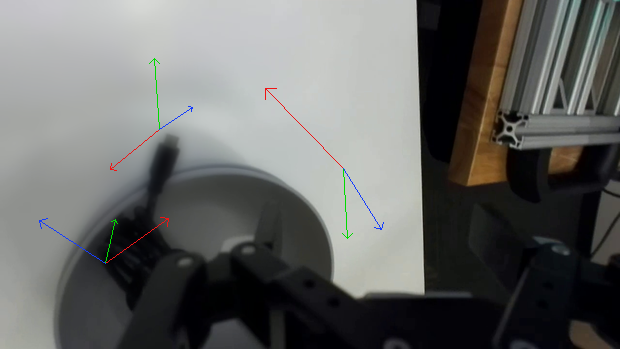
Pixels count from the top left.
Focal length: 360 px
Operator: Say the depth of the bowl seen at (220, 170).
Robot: 20.8 cm
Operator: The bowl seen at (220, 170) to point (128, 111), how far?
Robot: 9.1 cm
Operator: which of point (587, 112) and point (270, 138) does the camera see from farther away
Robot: point (587, 112)
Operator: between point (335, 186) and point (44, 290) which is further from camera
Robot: point (335, 186)
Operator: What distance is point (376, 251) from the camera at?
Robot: 41.4 cm
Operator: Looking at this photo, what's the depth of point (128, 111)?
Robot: 24.4 cm
